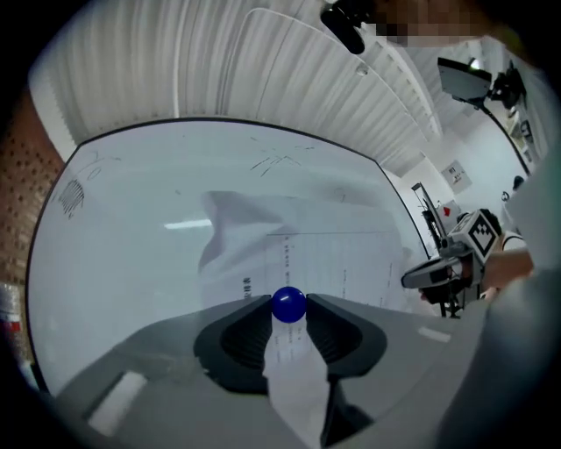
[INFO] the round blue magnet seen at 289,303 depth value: 9.6 centimetres
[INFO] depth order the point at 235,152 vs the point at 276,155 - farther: the point at 276,155
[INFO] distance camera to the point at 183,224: 14.8 centimetres
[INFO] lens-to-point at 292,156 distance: 28.6 centimetres
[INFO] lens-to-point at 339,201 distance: 27.5 centimetres
